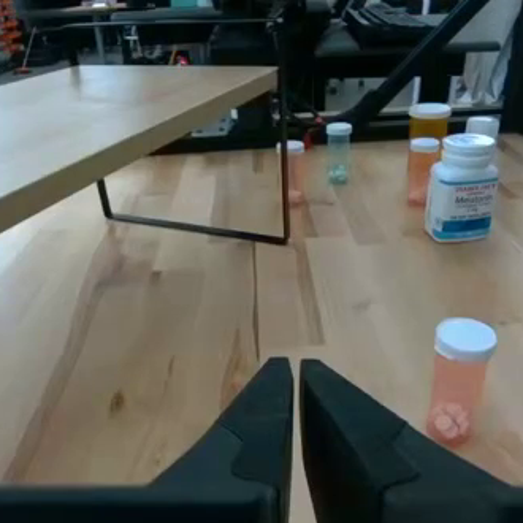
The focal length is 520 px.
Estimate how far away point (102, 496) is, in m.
0.035
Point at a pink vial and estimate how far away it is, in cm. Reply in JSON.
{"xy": [463, 335], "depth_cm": 26.1}
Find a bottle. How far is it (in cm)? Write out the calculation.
Pixel: (463, 175)
Endpoints: (455, 242), (469, 135)
Size in pixels = sqrt((469 - 455)^2 + (242 - 135)^2) = 108 px
Physical size: about 9.7 cm
Distance = focal length * physical size / size in pixels = 520 * 9.7 / 108 = 46.7 cm
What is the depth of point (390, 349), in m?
0.368
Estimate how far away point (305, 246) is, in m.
0.498
